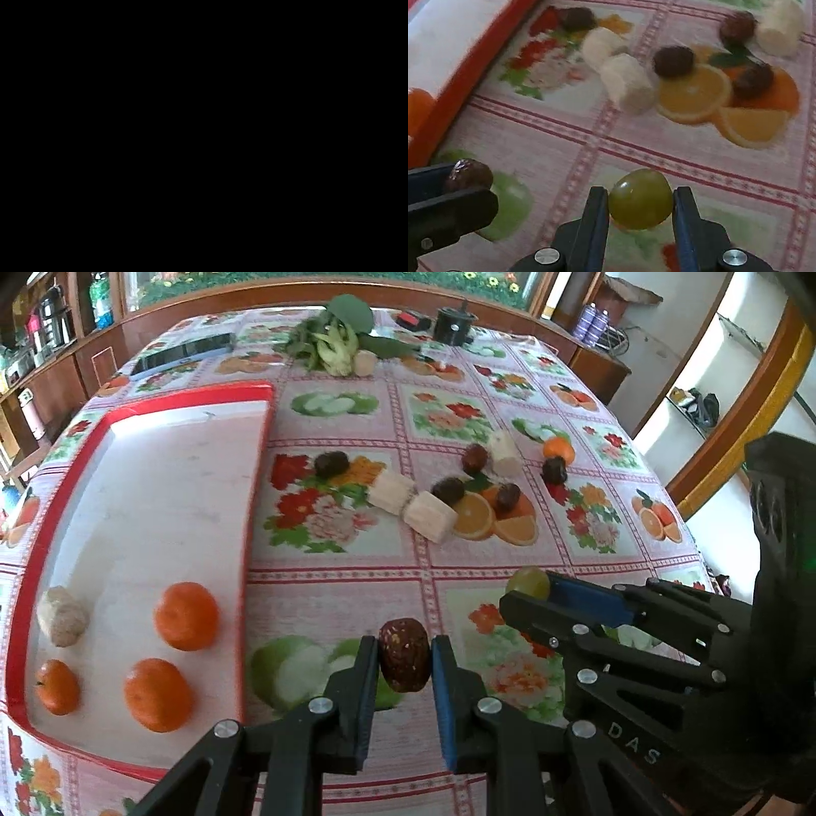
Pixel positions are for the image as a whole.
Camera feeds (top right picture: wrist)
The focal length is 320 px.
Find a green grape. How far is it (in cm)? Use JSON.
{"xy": [640, 199], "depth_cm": 11.1}
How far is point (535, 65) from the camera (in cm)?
22.4
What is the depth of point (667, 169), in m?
0.167
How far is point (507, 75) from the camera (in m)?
0.223
